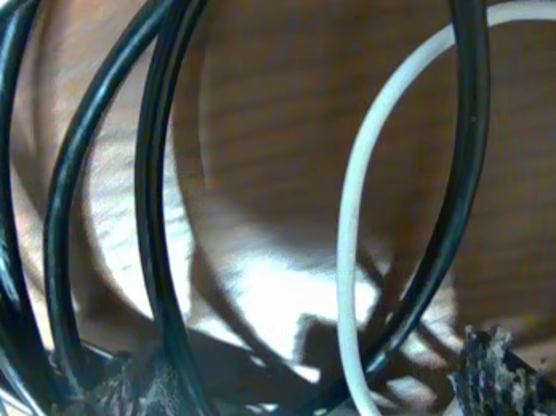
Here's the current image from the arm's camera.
(1) how far away is the spot at x=484, y=15 from the camera in this shot
In inches, please. Reply in plain English.
Solution: The z-distance from the camera to the spot at x=484, y=15 is 3.1 in.
(2) Determine the distance from the spot at x=484, y=15 to the spot at x=476, y=210. In inches, please. Reply in plain English.
Solution: The spot at x=484, y=15 and the spot at x=476, y=210 sit about 1.5 in from each other.
(3) Tell me the distance from the viewpoint to the spot at x=476, y=210. In inches, please. Reply in plain English.
Solution: The range from the camera to the spot at x=476, y=210 is 3.9 in.
(4) Give the depth of the spot at x=159, y=365 relative to the camera. In inches, please. Reply in plain English.
Solution: The camera sees the spot at x=159, y=365 at a depth of 3.4 in.
(5) The spot at x=435, y=287 is how far from the spot at x=439, y=186? In inches, please. Reply in plain English.
Solution: The distance of the spot at x=439, y=186 from the spot at x=435, y=287 is about 0.7 in.
(6) Could you estimate how far the spot at x=226, y=352 is from the camera? In inches, please. Reply in plain English.
Solution: The spot at x=226, y=352 sits 4.5 in from the camera.
